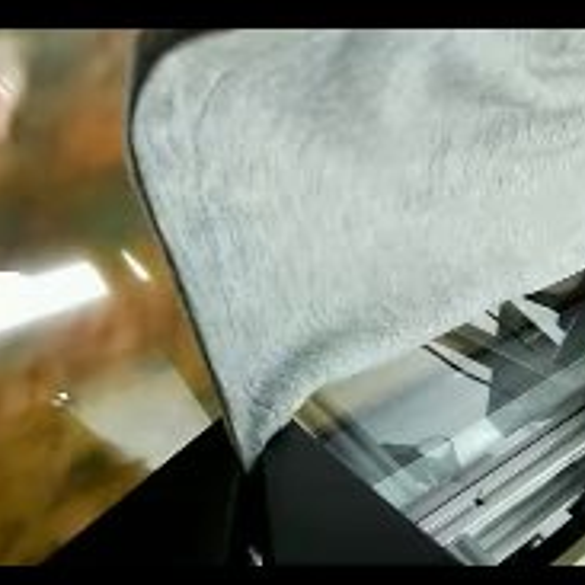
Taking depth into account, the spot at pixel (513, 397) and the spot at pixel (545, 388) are 3.1 cm apart.
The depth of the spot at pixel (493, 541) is 61.9 cm.
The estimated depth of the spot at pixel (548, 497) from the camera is 64.5 cm.
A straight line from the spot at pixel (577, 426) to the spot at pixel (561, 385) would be 8.9 cm long.
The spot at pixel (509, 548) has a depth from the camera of 62.2 cm.
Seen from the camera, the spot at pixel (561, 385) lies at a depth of 47.0 cm.
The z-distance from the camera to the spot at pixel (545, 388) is 45.9 cm.
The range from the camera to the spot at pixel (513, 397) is 44.0 cm.
